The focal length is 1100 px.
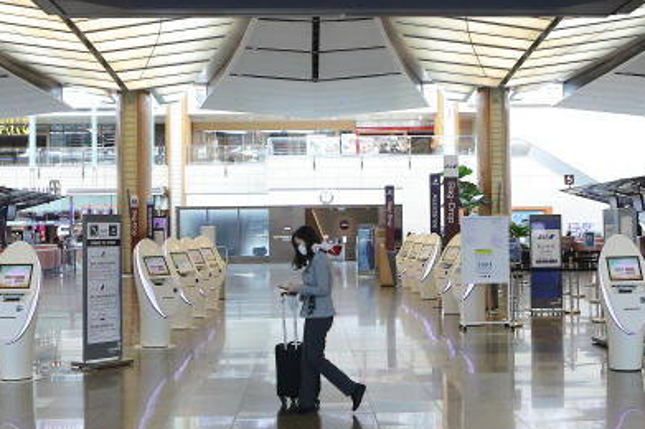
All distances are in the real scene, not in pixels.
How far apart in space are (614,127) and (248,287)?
3066 cm

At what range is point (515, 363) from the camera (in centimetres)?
1115

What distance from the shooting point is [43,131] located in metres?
57.5

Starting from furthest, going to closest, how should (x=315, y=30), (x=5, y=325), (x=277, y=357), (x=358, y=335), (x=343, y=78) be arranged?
(x=343, y=78)
(x=315, y=30)
(x=358, y=335)
(x=5, y=325)
(x=277, y=357)

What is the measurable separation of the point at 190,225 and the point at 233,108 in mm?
18284

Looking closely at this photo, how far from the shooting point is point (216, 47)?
28.9 meters

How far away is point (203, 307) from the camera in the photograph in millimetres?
18114

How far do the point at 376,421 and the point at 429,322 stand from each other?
8.54 meters

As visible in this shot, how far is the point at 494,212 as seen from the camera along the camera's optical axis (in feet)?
104

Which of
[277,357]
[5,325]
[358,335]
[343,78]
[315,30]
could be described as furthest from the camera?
[343,78]

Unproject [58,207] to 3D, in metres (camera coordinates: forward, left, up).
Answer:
(56.88, 13.62, 0.40)

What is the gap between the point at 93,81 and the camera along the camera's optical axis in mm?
34500

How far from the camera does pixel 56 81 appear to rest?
114 ft

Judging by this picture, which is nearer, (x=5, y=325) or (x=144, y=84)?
(x=5, y=325)

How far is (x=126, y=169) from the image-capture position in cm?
3604

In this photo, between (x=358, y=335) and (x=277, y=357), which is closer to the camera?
(x=277, y=357)

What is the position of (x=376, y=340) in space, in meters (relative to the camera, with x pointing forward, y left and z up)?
(13.66, -0.67, -1.55)

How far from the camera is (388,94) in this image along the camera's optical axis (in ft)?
111

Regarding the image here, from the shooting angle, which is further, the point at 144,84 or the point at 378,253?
the point at 144,84

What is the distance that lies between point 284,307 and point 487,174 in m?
17.9

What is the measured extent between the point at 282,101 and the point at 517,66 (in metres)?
7.30

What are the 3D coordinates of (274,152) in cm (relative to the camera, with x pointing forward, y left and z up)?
(5272, 229, 297)

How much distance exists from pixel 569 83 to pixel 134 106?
46.9 feet
